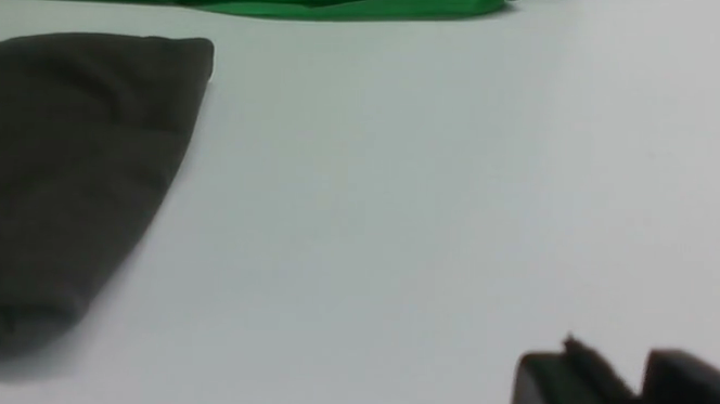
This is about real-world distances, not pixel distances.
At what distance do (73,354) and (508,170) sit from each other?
238 mm

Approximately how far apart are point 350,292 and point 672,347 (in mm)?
125

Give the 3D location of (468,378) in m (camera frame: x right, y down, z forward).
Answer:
(0.040, 0.065, 0.375)

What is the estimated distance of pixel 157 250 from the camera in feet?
1.41

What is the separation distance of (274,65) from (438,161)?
14.1cm

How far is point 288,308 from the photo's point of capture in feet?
1.32

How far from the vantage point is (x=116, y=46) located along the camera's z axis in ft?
1.69

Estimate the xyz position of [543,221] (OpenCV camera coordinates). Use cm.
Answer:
(8.4, 0.9, 46.6)

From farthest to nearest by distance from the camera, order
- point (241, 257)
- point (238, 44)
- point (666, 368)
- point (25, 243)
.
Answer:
point (238, 44) → point (241, 257) → point (25, 243) → point (666, 368)

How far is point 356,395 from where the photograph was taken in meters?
0.36

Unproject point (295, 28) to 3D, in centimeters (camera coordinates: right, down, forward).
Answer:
(-4.2, -11.4, 64.3)

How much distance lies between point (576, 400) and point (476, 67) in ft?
1.68

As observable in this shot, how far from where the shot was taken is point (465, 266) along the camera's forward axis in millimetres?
433

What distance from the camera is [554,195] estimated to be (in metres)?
0.48

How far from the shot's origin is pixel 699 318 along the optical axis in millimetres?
413

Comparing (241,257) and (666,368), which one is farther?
(241,257)

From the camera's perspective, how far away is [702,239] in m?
0.46

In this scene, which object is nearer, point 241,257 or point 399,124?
point 241,257

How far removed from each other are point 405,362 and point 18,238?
0.506 feet

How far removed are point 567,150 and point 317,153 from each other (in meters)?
0.13

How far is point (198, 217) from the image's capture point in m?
0.45

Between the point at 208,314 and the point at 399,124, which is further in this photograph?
the point at 399,124

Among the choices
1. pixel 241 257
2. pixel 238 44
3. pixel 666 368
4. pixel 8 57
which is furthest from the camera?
pixel 238 44
